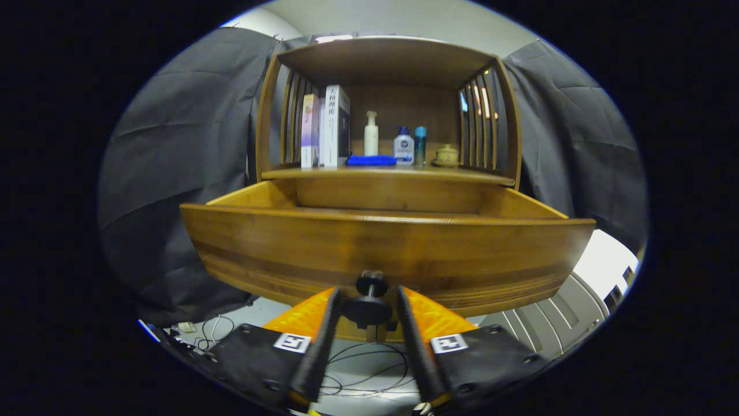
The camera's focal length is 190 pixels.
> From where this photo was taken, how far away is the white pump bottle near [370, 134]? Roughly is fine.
0.53 meters
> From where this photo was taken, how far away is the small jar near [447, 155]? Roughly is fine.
0.54 meters
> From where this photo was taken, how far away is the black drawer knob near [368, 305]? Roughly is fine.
0.12 meters
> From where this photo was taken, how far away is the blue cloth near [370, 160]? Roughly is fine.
0.50 meters
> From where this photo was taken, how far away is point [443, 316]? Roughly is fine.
0.09 meters
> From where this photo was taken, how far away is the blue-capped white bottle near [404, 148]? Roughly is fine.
0.53 meters
